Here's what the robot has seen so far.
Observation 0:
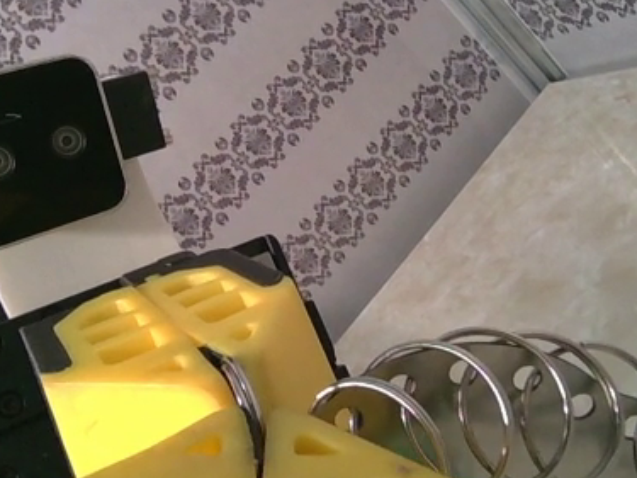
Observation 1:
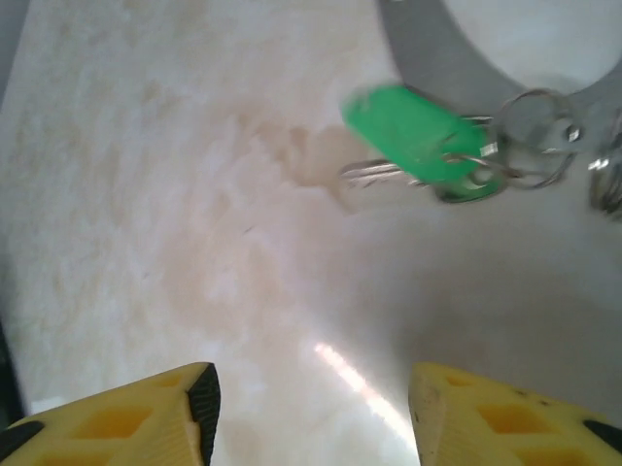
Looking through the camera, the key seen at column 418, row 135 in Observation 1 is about 11.1 cm away.
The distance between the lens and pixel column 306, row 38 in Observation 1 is 15.3 cm.
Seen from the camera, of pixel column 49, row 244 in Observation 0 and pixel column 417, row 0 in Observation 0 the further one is pixel column 417, row 0 in Observation 0.
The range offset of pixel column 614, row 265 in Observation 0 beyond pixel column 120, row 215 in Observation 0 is 32.4 cm.
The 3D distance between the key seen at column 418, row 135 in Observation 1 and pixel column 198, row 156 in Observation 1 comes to 11.8 cm.
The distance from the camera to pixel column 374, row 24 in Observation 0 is 77.2 cm.
